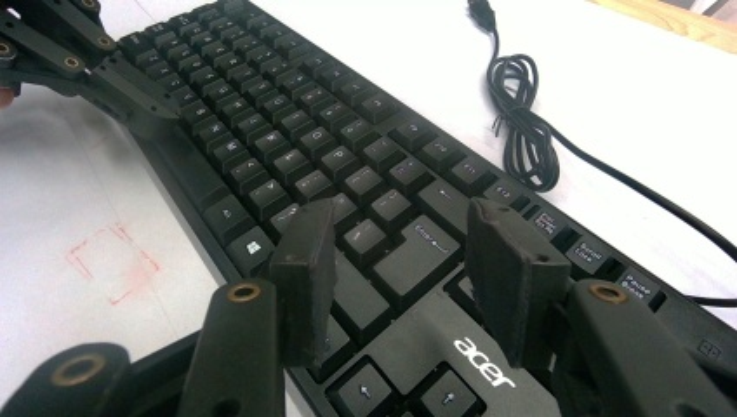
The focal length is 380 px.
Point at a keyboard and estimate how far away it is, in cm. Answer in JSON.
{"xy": [296, 136], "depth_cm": 19.6}
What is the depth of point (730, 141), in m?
0.221
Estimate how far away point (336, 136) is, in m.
0.198
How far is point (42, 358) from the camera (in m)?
0.152
